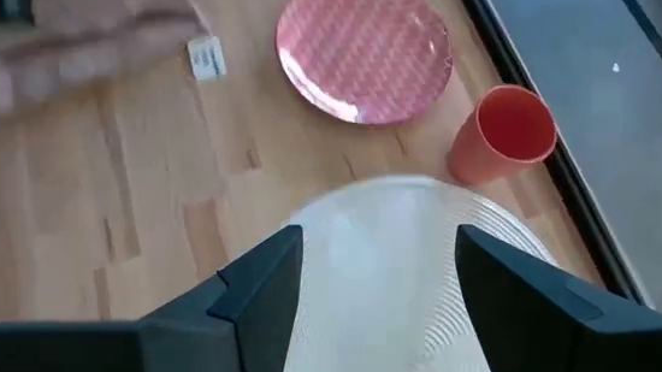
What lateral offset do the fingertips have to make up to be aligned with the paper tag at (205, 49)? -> It comes to 17.6 centimetres left.
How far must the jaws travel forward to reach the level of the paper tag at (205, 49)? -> About 37.6 centimetres.
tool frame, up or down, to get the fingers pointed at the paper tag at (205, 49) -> Go up.
